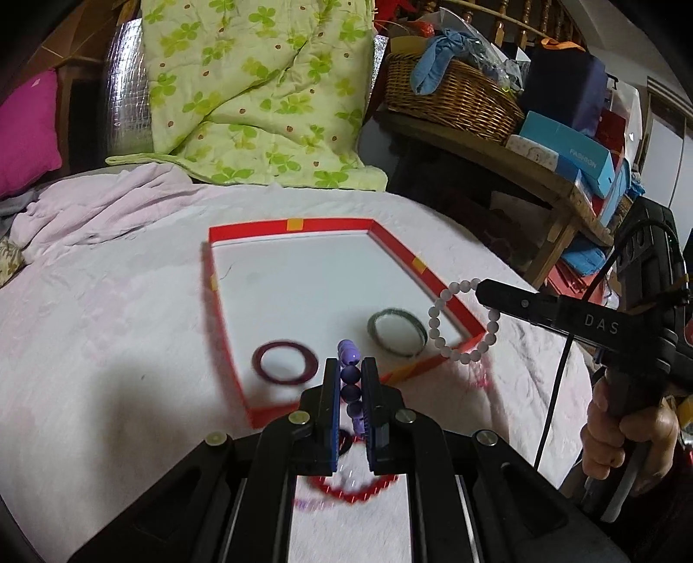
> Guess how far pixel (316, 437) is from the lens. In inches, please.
2.7 inches
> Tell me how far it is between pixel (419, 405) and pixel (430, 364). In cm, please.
4.1 centimeters
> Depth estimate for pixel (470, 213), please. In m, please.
0.883 meters
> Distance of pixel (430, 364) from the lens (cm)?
23.9 centimeters
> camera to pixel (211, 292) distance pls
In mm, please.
271 millimeters
